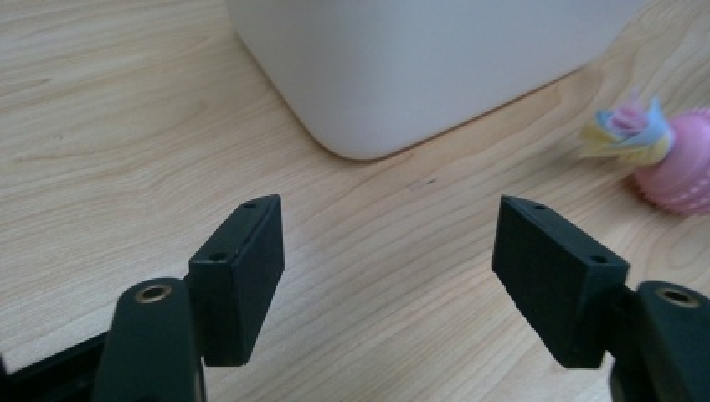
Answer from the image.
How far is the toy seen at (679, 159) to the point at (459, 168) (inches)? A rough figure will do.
4 inches

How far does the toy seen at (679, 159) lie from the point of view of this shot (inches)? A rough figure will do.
7 inches

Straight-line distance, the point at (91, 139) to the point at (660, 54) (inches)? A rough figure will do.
17 inches

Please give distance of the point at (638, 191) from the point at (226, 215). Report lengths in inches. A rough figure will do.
9 inches

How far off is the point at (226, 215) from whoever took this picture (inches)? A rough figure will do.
7 inches

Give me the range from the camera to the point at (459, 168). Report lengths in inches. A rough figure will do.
8 inches

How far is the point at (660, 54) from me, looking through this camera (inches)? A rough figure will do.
12 inches

